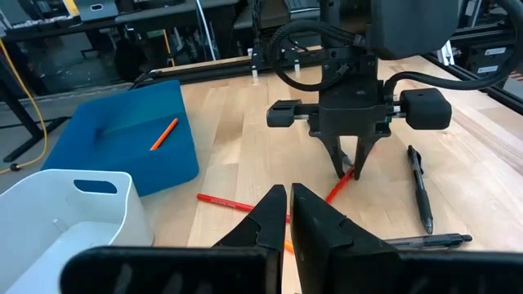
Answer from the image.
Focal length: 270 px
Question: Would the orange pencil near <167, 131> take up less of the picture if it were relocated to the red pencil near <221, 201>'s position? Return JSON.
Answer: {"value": "no"}

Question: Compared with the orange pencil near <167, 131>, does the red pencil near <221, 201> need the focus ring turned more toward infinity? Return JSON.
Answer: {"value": "no"}

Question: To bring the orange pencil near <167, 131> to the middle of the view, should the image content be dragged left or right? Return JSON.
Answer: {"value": "right"}

